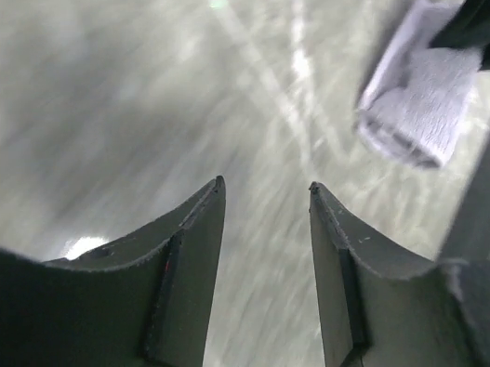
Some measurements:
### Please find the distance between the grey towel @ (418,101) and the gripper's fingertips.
About 157mm from the grey towel @ (418,101).

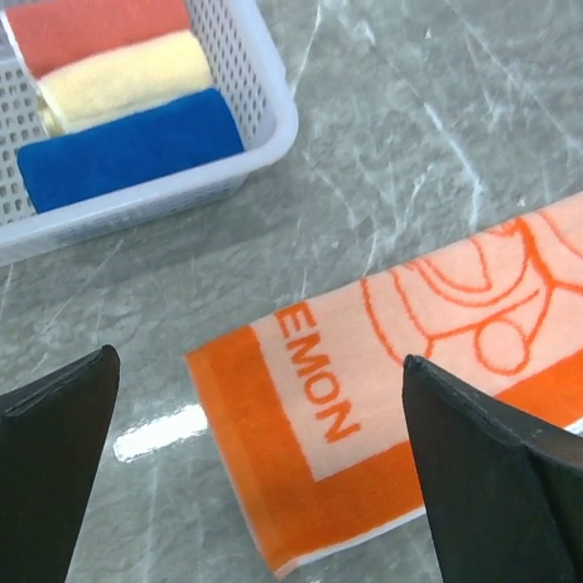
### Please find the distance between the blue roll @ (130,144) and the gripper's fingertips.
About 260mm from the blue roll @ (130,144).

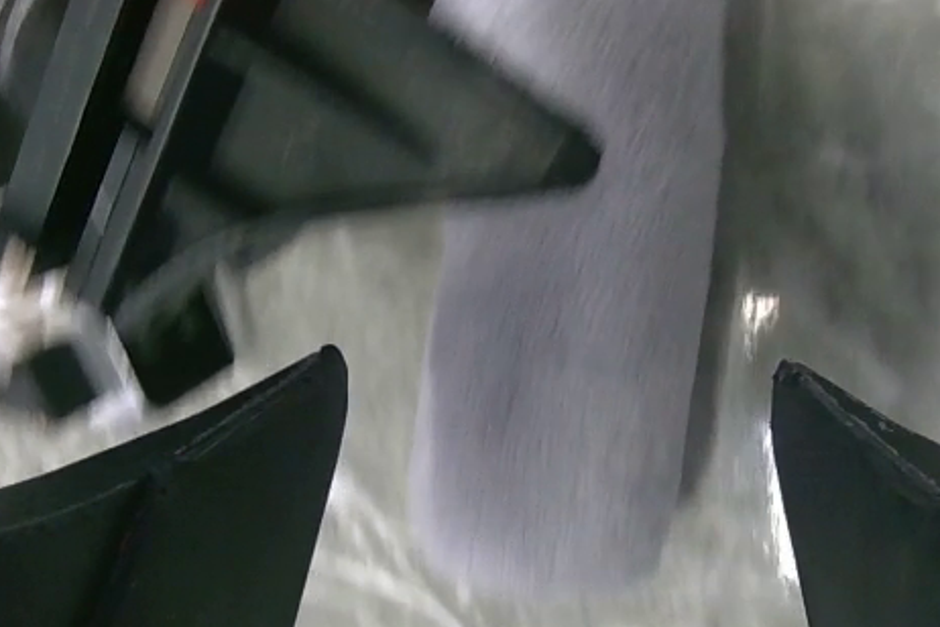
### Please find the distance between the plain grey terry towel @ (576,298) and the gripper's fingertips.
About 24mm from the plain grey terry towel @ (576,298).

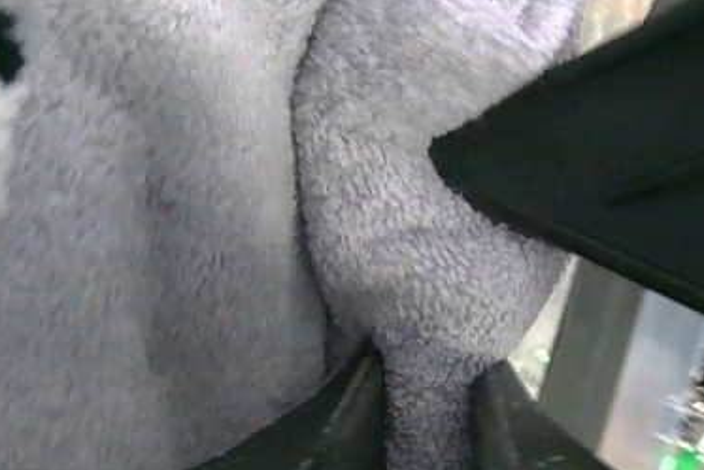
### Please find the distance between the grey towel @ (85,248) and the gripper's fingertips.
About 70mm from the grey towel @ (85,248).

